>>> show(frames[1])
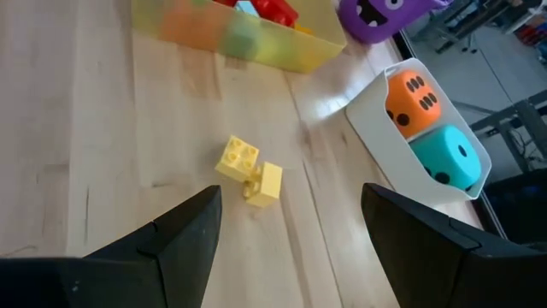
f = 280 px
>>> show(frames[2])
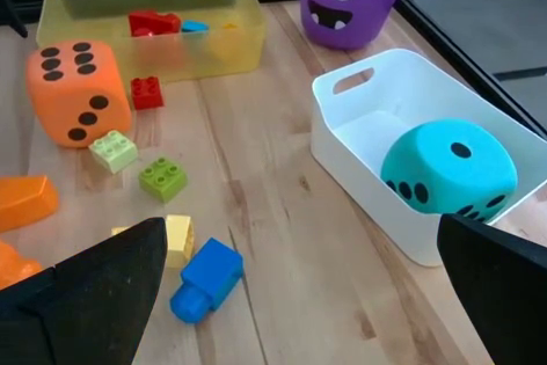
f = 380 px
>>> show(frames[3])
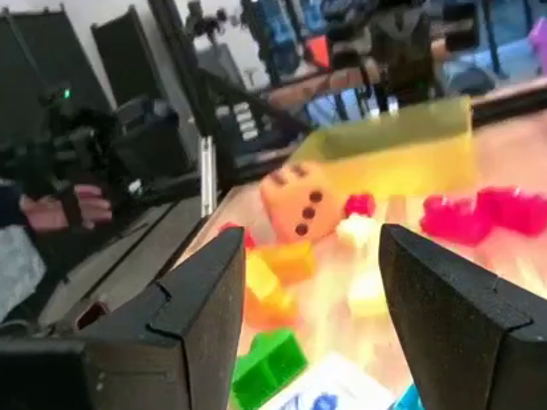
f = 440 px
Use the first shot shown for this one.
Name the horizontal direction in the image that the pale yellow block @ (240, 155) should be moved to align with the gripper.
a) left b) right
b
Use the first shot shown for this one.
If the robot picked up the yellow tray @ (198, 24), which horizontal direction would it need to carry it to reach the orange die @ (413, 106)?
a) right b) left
a
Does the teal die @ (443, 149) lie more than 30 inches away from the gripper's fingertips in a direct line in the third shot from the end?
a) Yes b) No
b
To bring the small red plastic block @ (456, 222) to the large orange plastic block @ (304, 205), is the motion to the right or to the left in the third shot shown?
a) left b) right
a
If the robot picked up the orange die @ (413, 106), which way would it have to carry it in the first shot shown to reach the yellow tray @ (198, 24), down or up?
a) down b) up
b
